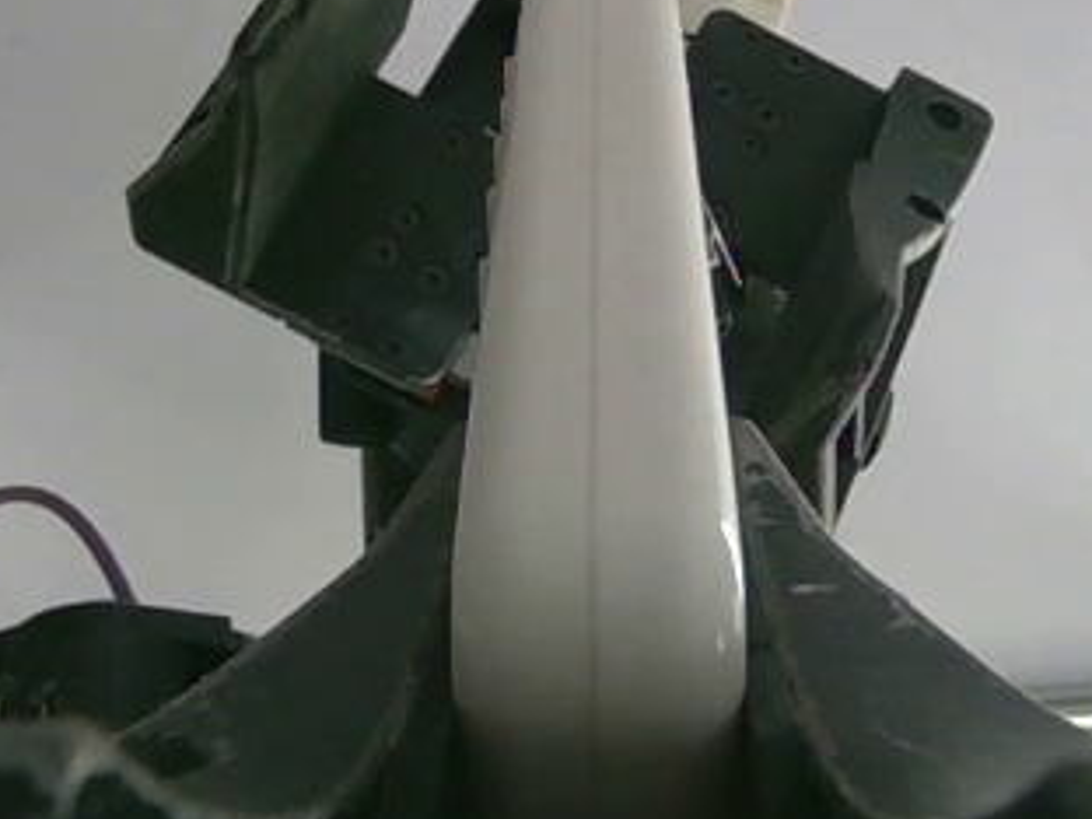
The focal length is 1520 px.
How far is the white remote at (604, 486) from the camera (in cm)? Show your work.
Physical span ≈ 1.6 cm
Opposite edges: (460, 486), (733, 486)
Span in pixels = 733 - 460 = 273 px
Depth = focal length * physical span / span in pixels = 1520 * 1.6 / 273 = 8.9 cm
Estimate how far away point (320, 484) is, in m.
0.820
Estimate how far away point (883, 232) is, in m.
0.245
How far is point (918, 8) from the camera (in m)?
0.786
